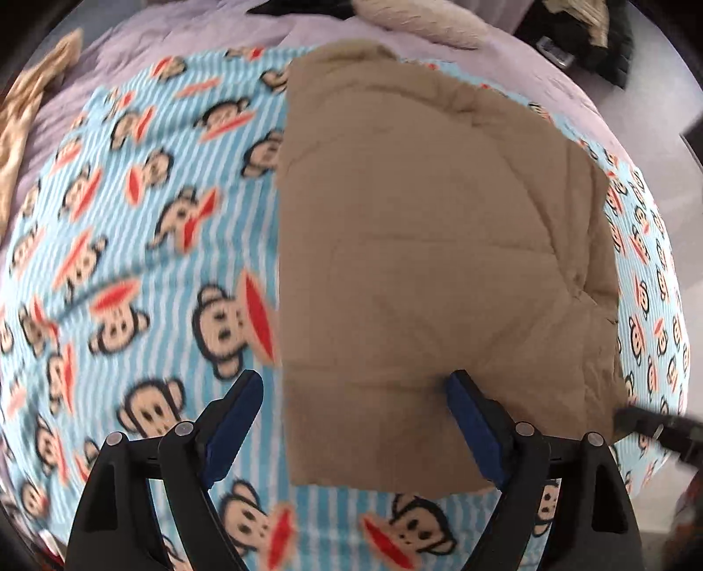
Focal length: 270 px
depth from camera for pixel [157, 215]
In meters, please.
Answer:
0.205 meters
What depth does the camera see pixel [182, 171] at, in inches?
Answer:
8.8 inches
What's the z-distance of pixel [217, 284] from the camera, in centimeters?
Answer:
19.9 centimeters
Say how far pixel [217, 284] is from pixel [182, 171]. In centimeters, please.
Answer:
14.8 centimeters
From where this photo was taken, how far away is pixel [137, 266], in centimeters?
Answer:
18.8 centimeters
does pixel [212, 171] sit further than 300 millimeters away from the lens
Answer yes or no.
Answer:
no
